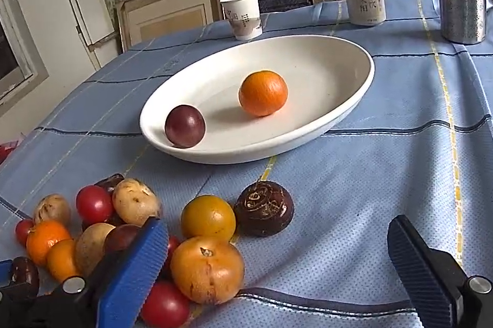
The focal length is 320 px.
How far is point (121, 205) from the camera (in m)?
0.218
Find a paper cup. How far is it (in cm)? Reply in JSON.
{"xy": [241, 6], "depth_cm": 54.6}
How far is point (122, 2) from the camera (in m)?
1.501
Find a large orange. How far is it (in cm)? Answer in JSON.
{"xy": [44, 233], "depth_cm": 20.6}
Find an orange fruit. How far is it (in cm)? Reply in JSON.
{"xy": [264, 93], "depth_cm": 29.7}
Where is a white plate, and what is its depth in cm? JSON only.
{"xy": [327, 74], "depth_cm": 37.0}
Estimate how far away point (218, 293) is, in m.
0.157
